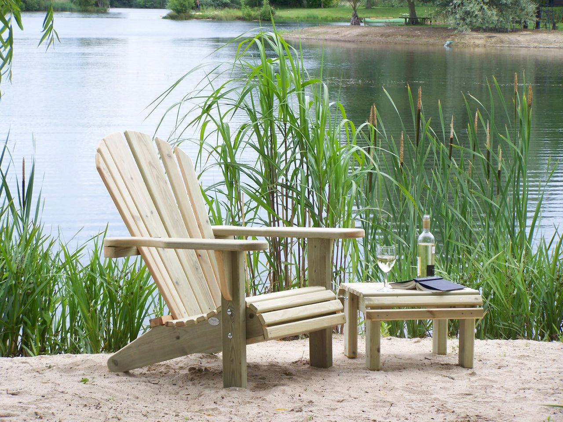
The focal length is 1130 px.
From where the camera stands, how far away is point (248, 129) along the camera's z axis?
486cm

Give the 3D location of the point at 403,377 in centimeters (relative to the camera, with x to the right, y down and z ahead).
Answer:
(43, 58, 394)

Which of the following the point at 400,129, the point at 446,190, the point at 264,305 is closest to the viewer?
the point at 264,305

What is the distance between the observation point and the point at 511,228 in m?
5.37

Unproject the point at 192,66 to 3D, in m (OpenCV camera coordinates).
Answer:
(-2.27, -3.70, 29.00)

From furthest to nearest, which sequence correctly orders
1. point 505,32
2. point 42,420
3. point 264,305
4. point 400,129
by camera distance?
point 505,32 > point 400,129 > point 264,305 > point 42,420

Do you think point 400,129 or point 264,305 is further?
point 400,129

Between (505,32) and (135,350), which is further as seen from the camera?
(505,32)

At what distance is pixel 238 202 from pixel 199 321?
5.60 feet

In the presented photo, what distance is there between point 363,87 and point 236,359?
75.9 feet

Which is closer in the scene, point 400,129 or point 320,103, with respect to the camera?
point 320,103

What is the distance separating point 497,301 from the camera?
5051mm

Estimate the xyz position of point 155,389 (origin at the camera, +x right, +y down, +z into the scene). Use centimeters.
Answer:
(-41, 58, 371)

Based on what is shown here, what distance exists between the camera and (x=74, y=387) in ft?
11.6

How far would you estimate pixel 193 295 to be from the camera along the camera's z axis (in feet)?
13.9

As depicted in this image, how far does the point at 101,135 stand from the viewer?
16.4m

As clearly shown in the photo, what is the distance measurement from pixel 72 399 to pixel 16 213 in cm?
175

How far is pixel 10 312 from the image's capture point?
4.36m

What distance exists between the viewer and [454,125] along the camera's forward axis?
18.0 metres

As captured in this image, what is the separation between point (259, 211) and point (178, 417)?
6.31 metres

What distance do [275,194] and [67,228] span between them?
457cm

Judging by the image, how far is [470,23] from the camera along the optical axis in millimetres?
49375

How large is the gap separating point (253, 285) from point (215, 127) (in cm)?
1089
